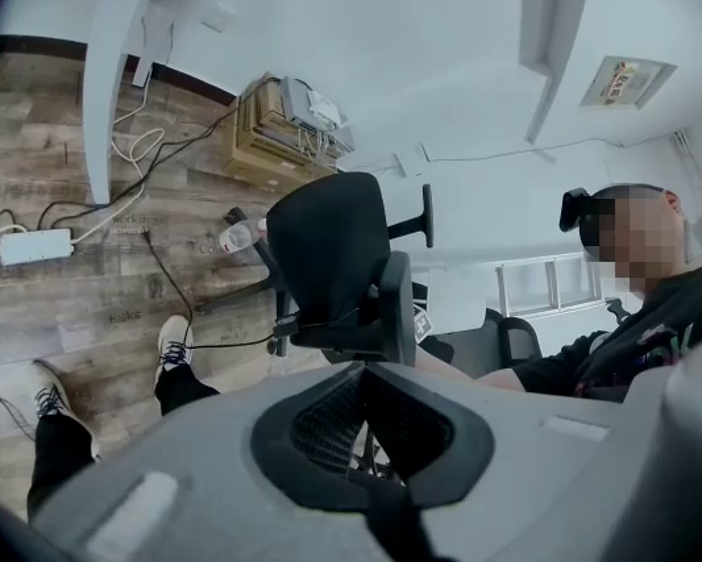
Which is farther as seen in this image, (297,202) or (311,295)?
(311,295)

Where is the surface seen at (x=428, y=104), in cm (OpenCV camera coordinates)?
(39.7, -91.5, 76.7)

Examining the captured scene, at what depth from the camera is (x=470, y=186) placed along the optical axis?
3.884 ft

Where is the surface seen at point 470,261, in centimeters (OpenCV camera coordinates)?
(86.7, -13.4, 130.0)

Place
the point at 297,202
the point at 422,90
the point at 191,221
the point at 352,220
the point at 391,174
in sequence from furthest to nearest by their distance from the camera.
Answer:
the point at 391,174 > the point at 422,90 > the point at 191,221 > the point at 352,220 > the point at 297,202

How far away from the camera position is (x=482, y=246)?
48.90 inches

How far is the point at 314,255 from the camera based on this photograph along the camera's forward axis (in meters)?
0.387

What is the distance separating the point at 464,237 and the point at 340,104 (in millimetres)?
1162

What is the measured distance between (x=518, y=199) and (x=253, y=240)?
5.283ft

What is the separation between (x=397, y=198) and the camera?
144.5cm

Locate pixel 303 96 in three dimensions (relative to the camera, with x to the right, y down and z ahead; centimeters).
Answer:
(-19.5, -71.1, 58.6)

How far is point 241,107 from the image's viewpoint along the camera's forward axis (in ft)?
1.940

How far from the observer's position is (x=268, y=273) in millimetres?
869

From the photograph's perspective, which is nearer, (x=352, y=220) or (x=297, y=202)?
(x=297, y=202)

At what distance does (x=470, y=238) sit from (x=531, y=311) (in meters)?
0.673

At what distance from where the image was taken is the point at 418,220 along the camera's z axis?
69.6 centimetres

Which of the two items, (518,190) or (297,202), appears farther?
(518,190)

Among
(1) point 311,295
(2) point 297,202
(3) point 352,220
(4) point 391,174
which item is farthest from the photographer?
(4) point 391,174

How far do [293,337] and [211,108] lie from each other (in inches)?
39.85

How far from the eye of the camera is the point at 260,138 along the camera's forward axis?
617 millimetres

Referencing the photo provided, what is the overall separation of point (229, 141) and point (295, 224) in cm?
66.4

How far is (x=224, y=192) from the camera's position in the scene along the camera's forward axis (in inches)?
27.67

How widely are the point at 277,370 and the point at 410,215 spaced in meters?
1.335
